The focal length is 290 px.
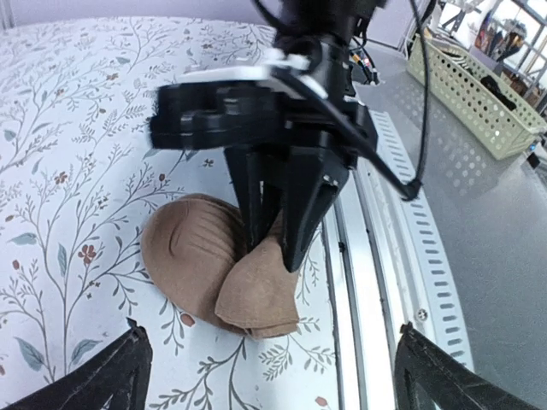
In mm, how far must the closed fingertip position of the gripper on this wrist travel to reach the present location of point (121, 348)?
51

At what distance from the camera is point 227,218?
20.7cm

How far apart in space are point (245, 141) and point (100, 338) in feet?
0.520

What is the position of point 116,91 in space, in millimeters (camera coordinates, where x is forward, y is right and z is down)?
(307, -189, -134)

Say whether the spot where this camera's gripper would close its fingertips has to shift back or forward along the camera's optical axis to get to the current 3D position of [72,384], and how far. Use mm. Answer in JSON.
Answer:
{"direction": "back", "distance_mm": 40}

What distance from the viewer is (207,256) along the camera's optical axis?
189 mm

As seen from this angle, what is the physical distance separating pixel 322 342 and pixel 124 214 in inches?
6.99

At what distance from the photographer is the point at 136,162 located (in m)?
0.247

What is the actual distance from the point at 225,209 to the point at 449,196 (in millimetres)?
263

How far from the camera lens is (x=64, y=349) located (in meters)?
0.141

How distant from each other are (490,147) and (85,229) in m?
0.569

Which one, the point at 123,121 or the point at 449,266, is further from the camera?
the point at 123,121

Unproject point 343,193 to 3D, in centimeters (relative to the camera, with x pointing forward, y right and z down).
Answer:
(27.2, 6.9, -0.7)

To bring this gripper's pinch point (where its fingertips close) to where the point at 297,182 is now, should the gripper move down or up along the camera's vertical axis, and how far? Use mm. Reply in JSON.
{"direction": "up", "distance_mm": 62}

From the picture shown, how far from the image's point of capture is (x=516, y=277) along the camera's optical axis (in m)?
0.248

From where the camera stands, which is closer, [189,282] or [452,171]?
[189,282]

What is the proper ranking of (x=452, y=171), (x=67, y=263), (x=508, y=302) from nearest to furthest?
1. (x=67, y=263)
2. (x=508, y=302)
3. (x=452, y=171)

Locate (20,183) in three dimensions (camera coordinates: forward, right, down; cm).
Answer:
(20.6, -23.7, -1.7)

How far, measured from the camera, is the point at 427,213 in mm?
277

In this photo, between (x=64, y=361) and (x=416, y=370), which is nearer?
(x=416, y=370)

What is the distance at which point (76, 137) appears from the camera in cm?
25.2

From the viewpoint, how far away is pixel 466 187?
322 millimetres

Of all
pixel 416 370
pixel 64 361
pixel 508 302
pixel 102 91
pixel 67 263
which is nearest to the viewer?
pixel 416 370

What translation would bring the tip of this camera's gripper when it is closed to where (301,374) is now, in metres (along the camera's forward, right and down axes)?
(0.074, 0.019, 0.062)

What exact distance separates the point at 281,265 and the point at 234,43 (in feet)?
1.338

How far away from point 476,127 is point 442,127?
83mm

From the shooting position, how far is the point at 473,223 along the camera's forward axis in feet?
0.934
